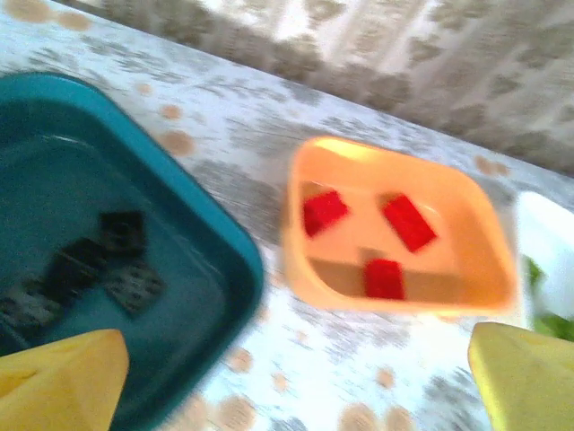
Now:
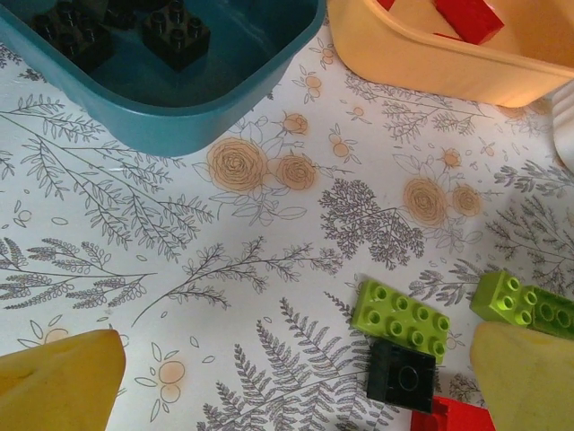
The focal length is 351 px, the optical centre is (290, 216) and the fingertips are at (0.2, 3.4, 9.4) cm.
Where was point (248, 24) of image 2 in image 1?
[205, 261]
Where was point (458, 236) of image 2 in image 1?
out of view
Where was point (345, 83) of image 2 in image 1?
[293, 309]
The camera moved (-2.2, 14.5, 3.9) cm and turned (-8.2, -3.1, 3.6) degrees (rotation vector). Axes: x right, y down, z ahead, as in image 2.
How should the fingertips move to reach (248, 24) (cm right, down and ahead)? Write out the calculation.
In image 1: (205, 261)
Lens distortion: small
With the camera's turn undone = (205, 261) rotated by (8.2, 3.1, -3.6) degrees = (227, 215)
Shift in y = 215 - 24 = 191 px
Pixels from centre = 215 - 216 = -1 px
Depth = (focal length * move down - pixels from centre * move ahead) / shift = (351 * 14.5 - (-1) * 3.9) / 191 = (5089.5 - (-3.9)) / 191 = 5093.4 / 191 = 26.7 cm
Right of the camera ≈ -3.2 cm
Down from the camera ≈ -14.8 cm
From the fingertips = (right, down, depth) - fingertips = (-3.2, -14.8, 26.7) - (0.2, 3.4, 9.4) = (-3.4, -18.2, 17.3) cm
Is that point where the fingertips would close? no
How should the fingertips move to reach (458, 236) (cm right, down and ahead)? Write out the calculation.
In image 1: out of view, so can't triangulate
Depth by eye ≈ 27.0 cm
Right of the camera ≈ 13.1 cm
Down from the camera ≈ 1.6 cm
From the fingertips = (right, down, depth) - fingertips = (13.1, 1.6, 27.0) - (0.2, 3.4, 9.4) = (12.9, -1.8, 17.6) cm
Is that point where the fingertips would close? no
